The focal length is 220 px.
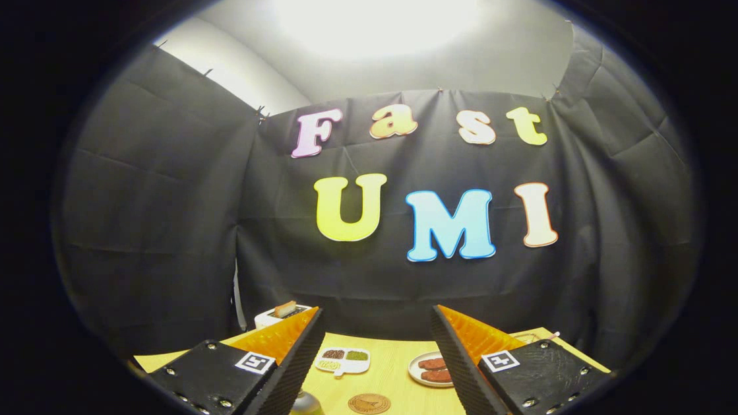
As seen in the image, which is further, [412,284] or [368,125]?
[368,125]

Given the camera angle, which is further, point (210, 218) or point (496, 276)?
point (210, 218)

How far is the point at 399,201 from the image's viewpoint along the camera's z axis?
0.844 meters

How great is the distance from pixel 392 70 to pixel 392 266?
2053 millimetres

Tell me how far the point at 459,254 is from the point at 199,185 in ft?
3.930

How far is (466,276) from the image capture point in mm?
714

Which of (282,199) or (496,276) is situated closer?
(496,276)

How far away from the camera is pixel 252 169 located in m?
1.059

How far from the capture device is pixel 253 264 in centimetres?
90.7

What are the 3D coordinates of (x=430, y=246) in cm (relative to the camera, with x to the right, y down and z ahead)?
(22.9, 16.5, 77.4)

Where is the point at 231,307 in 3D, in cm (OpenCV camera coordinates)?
(-76.5, 59.8, 88.6)

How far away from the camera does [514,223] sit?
725mm

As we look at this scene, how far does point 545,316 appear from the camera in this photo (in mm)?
574

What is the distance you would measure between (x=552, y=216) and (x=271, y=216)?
4.181 feet

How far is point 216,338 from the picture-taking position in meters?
0.671

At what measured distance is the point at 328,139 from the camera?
1.017 meters

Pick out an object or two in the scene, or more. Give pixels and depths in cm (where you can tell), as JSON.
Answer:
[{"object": "round coaster", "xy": [369, 403]}, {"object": "white toaster", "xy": [278, 314], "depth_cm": 53.1}, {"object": "bottle", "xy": [310, 412]}, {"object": "plate", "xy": [430, 369], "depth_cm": 38.7}]

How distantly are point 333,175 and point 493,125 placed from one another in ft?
2.680
